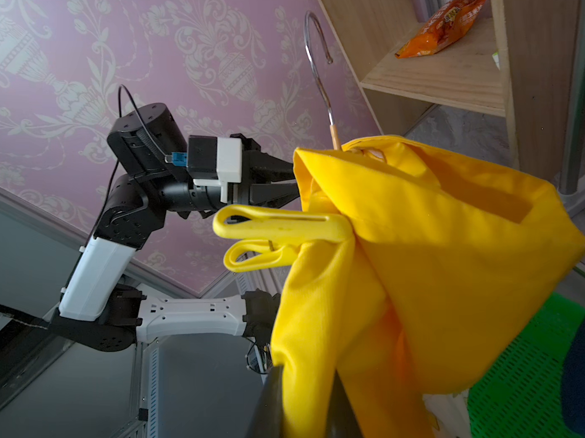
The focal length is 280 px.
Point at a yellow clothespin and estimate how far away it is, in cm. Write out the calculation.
Pixel: (274, 235)
Opposite edges: (236, 238), (348, 222)
Size in the image = √((348 - 236)² + (238 - 222)²) = 113 px
Actual size ≈ 4.2 cm
Distance = focal length × actual size / size in the image = 280 × 4.2 / 113 = 10.4 cm
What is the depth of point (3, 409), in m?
0.961
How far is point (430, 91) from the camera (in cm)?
54.1
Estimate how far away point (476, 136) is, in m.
0.678
